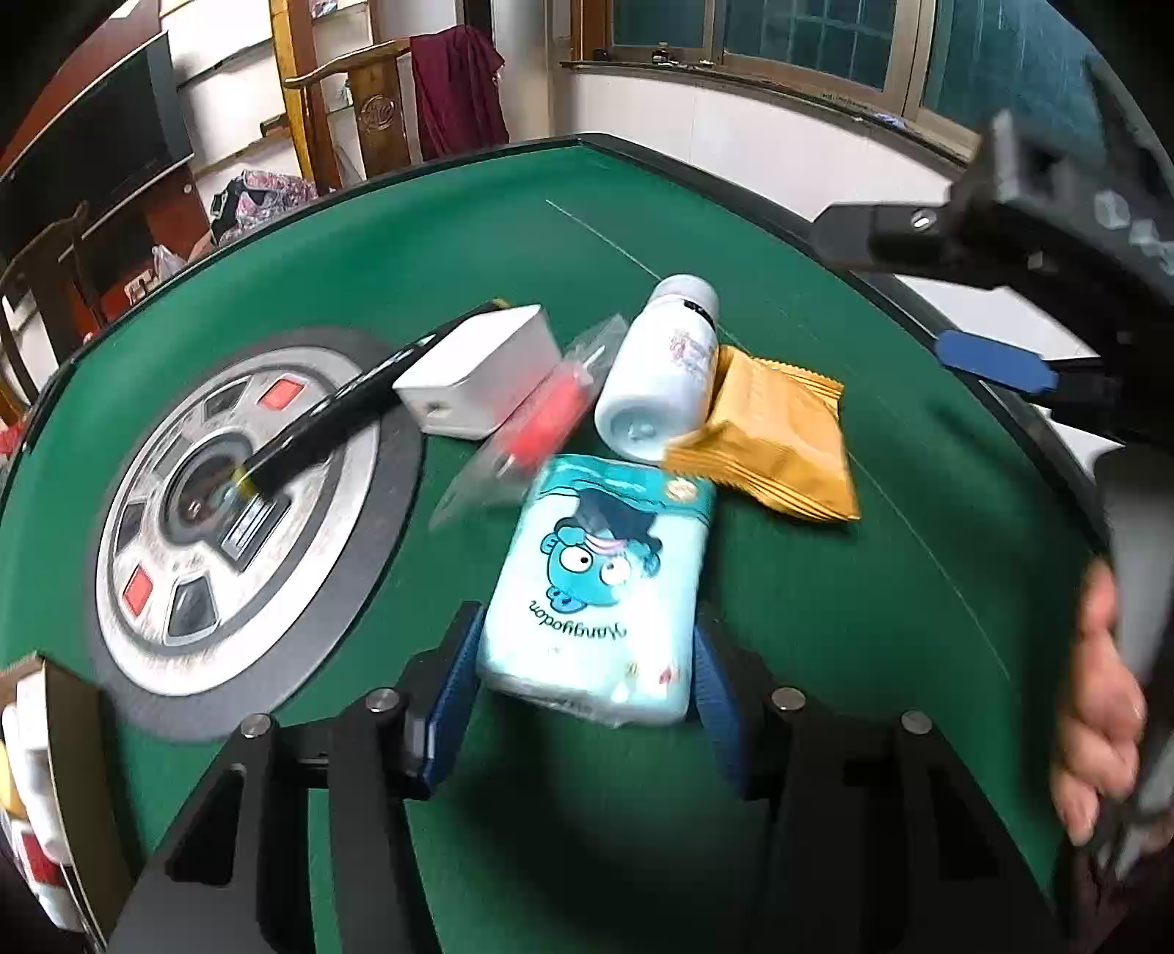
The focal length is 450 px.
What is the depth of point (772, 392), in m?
0.14
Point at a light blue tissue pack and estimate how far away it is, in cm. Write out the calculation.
Position in the image: (588, 621)
Edges: (501, 572), (694, 607)
Size in pixels = sqrt((694 - 501)**2 + (607 - 572)**2) = 196 px
Physical size ~ 5.1 cm
Depth = focal length * physical size / size in pixels = 450 * 5.1 / 196 = 11.7 cm
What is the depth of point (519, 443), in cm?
14.3
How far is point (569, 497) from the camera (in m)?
0.13
